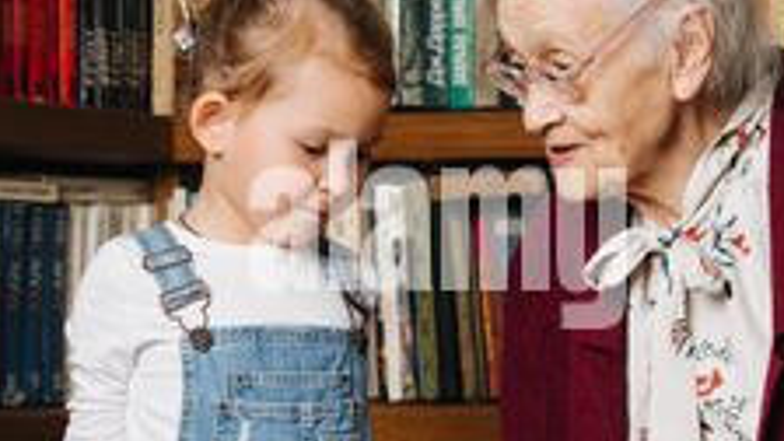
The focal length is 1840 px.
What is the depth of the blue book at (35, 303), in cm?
245.9
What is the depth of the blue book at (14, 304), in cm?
243.6
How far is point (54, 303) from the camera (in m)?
2.49
